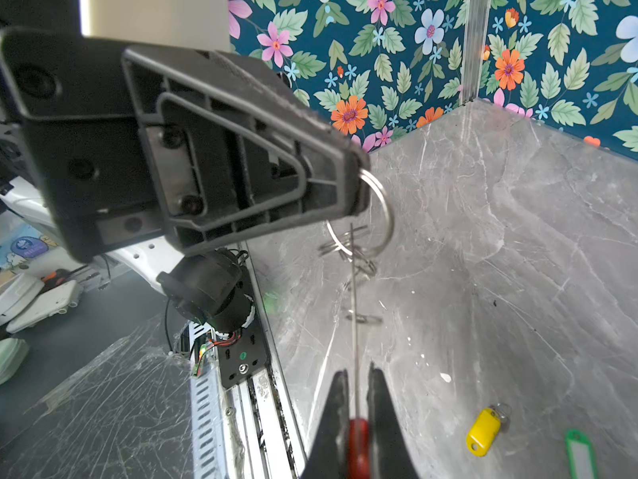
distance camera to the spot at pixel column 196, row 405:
40.6 cm
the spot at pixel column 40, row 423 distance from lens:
47.0 cm
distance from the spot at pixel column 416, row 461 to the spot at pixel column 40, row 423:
54.4 cm
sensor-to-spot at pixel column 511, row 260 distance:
38.5 cm
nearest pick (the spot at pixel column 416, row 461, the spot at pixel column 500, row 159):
the spot at pixel column 416, row 461
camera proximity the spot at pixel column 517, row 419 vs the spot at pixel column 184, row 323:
the spot at pixel column 517, row 419
